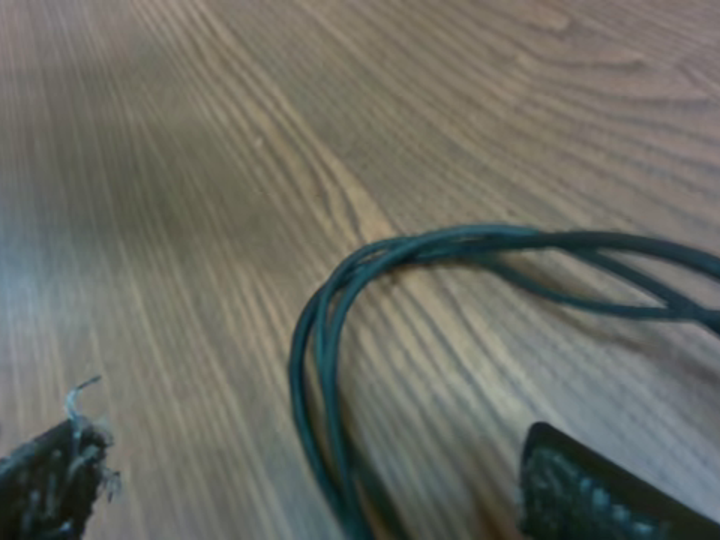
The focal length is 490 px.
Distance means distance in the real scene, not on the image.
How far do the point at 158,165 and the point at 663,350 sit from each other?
0.690 ft

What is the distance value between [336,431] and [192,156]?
0.14m

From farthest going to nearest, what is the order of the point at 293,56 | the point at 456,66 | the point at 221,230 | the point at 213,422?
the point at 293,56 > the point at 456,66 > the point at 221,230 > the point at 213,422

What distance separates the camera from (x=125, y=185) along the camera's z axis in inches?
8.68

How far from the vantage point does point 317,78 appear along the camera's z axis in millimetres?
233

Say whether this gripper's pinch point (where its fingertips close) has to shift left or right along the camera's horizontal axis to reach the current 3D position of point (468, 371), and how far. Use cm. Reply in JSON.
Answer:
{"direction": "right", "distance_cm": 4.1}

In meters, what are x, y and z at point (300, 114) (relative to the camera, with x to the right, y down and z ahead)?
(-0.028, -0.072, 0.222)

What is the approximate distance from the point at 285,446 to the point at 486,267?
87mm

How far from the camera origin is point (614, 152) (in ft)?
0.60

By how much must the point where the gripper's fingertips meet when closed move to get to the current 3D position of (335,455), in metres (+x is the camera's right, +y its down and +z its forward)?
(0.001, 0.020, 0.049)

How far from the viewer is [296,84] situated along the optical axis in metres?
0.23

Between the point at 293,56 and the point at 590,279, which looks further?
the point at 293,56

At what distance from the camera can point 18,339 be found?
186 millimetres

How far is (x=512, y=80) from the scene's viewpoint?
210 millimetres

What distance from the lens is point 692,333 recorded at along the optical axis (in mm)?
146

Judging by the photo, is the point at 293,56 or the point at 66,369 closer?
the point at 66,369

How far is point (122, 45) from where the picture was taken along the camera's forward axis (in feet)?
0.93

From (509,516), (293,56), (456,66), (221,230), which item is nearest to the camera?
(509,516)

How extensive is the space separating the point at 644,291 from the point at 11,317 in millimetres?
236

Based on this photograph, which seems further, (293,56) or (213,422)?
(293,56)

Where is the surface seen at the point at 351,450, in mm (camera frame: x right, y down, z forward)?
(-3, 53, 144)

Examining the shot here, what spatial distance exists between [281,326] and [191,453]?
0.05 meters

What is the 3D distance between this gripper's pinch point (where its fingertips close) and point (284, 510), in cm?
5.8

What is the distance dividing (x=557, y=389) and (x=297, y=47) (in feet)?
0.67

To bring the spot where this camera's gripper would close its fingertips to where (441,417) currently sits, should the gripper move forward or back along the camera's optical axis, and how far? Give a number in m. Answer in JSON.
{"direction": "forward", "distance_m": 0.051}

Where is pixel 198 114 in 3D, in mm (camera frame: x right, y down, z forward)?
(-81, -78, 237)

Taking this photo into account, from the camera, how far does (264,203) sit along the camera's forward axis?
0.20 m
